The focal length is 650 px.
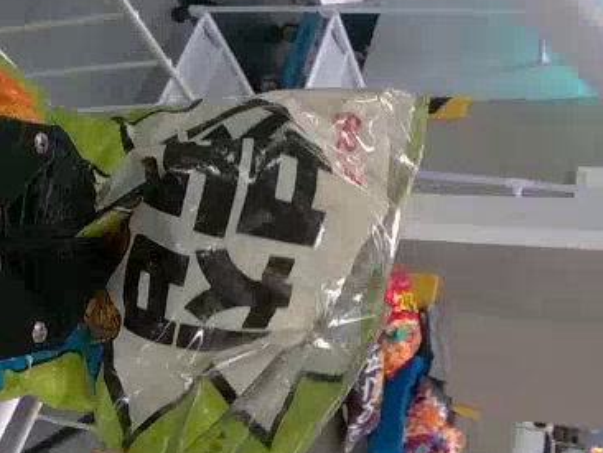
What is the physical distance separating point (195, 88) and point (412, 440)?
1164 millimetres

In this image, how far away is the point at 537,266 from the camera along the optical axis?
4.827 feet

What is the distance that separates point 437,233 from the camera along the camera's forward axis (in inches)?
10.67

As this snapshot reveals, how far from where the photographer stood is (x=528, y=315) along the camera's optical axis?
145.0cm

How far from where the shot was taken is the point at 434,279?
1.53 metres

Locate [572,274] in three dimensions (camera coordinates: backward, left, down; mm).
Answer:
(-1433, -607, 108)

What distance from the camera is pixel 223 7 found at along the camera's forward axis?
2.01 meters

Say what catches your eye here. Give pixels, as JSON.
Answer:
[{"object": "green bag", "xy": [257, 256]}]

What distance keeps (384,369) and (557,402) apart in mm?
780

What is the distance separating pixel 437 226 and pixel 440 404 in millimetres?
1217

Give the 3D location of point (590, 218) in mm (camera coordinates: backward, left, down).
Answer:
(-244, -110, -3)

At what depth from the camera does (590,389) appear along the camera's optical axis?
164.9 centimetres

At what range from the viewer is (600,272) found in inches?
55.44

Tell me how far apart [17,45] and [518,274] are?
1256mm

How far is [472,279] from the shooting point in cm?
153.1
